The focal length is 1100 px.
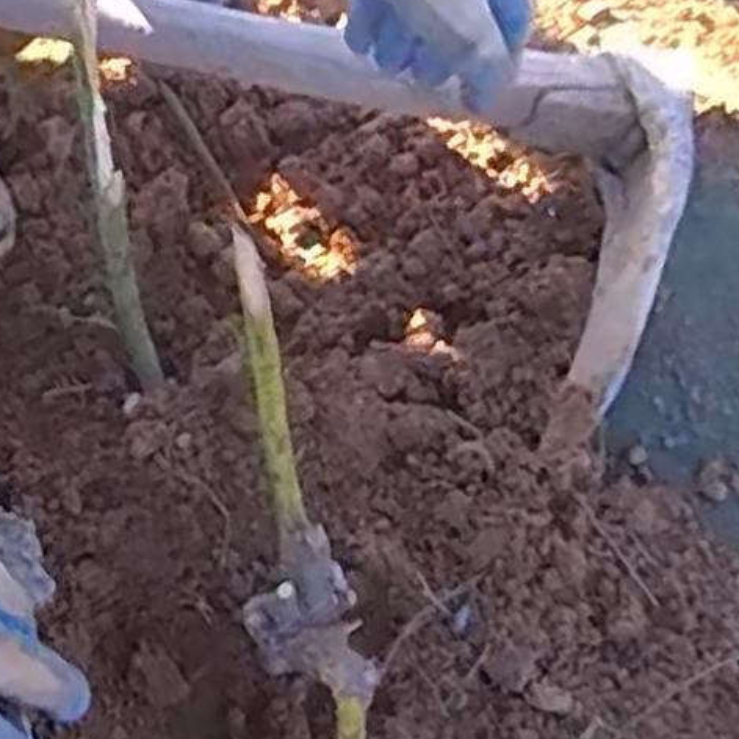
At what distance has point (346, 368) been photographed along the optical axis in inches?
21.11

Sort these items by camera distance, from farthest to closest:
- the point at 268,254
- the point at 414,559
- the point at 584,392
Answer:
the point at 268,254 > the point at 414,559 > the point at 584,392

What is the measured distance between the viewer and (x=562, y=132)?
1.830ft

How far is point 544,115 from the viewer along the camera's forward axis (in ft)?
1.82

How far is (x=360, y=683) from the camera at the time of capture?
1.406 feet

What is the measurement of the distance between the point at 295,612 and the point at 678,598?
0.629ft

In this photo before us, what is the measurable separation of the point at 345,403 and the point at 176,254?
12.1 centimetres

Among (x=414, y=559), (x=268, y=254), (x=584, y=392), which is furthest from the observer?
(x=268, y=254)

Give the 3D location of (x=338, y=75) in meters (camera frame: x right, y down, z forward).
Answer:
(-0.015, -0.133, 0.521)

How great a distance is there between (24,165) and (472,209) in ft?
0.76

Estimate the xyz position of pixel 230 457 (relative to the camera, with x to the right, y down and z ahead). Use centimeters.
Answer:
(-6.3, 4.0, 49.5)

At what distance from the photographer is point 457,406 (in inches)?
21.22

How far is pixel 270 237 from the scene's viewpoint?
0.59 m

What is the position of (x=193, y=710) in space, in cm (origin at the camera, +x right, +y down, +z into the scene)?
(-8.1, 15.8, 49.7)

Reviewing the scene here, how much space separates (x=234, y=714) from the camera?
1.620ft

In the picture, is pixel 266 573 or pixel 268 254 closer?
pixel 266 573

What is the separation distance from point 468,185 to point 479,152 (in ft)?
0.07

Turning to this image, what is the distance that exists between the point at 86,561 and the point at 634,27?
399 mm

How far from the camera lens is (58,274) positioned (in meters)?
0.54

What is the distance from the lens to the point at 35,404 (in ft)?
1.71

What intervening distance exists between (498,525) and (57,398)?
0.714 feet

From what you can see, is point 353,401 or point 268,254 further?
point 268,254
